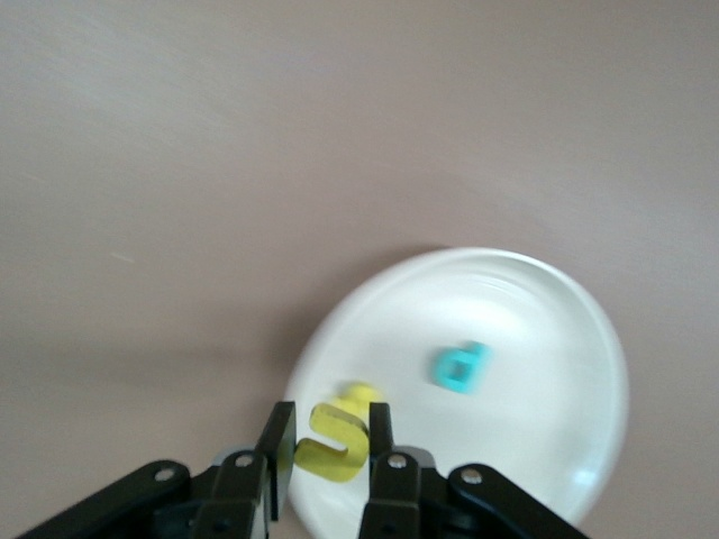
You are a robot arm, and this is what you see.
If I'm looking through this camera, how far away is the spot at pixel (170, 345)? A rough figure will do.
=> About 227 millimeters.
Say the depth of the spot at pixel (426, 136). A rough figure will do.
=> About 239 millimeters.
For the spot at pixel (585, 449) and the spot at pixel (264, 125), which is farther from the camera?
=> The spot at pixel (585, 449).
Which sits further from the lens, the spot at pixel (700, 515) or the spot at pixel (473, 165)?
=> The spot at pixel (700, 515).
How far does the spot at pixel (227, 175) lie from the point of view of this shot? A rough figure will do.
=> About 221 millimeters.
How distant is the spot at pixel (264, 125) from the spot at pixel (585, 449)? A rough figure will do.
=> About 269 millimeters.
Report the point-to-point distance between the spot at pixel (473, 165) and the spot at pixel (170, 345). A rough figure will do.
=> About 192 millimeters.
